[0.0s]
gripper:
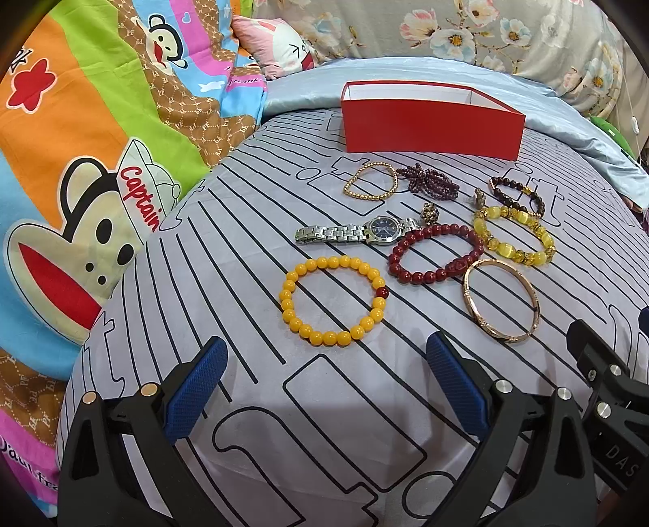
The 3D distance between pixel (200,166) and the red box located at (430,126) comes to 0.338 meters.
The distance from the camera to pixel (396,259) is 0.156 meters.
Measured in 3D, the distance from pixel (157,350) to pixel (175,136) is 0.317 meters.
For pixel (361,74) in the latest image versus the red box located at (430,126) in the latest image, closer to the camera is the red box located at (430,126) in the latest image.
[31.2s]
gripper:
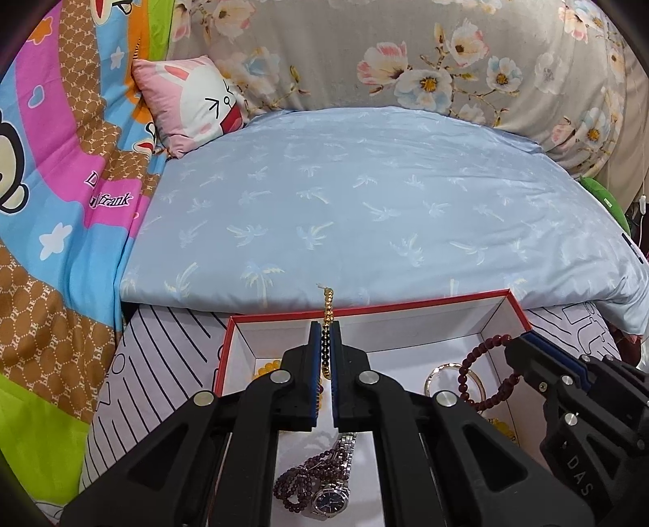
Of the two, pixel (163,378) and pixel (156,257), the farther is pixel (156,257).
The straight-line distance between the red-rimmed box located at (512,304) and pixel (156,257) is 0.378 meters.
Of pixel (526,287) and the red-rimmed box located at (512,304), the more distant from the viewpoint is pixel (526,287).
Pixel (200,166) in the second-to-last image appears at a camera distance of 0.346 meters.
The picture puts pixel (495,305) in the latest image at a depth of 0.182 meters.
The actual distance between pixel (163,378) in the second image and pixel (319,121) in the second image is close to 0.769 meters.
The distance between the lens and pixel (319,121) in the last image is 0.695 meters.
